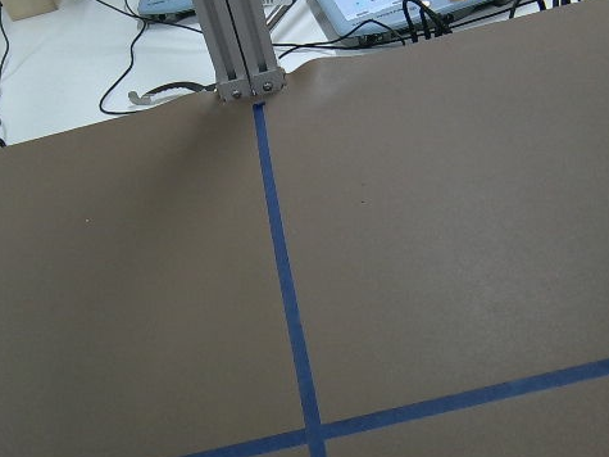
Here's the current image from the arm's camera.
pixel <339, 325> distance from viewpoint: 42 cm
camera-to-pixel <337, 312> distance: 42 cm
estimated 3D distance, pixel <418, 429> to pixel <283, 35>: 68 cm
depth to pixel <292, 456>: 36 cm
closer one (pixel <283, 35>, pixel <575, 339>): Pixel <575, 339>
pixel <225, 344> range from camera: 42 cm
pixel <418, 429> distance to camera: 36 cm
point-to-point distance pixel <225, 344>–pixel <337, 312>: 8 cm
